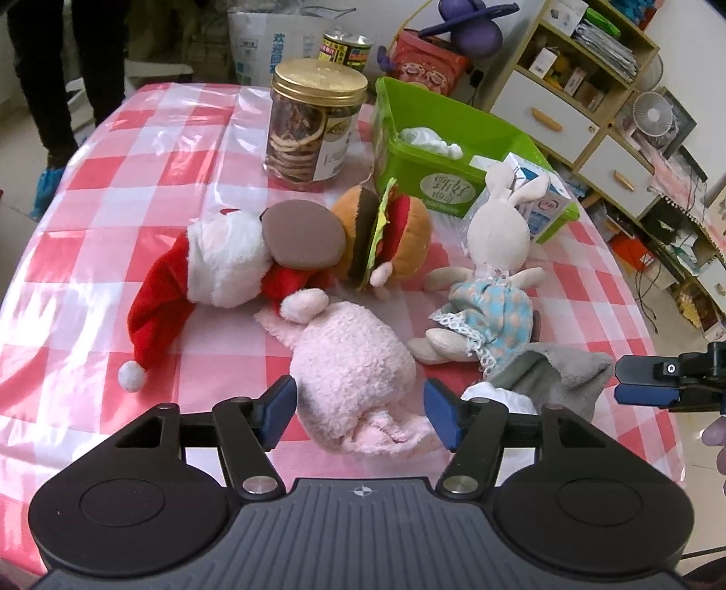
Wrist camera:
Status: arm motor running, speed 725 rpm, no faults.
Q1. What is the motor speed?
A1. 725 rpm

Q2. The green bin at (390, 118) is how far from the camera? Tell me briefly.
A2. I'd say 0.298 m.

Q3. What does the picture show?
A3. A robot gripper is held over a table with several plush toys, a jar and a green bin on it.

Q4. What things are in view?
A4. Plush toys, a jar with a gold lid, a green bin, a tablecloth, drawers, a small fan and a black gripper.

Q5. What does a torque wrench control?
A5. How tightly a bolt is turned

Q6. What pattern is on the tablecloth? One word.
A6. Checked

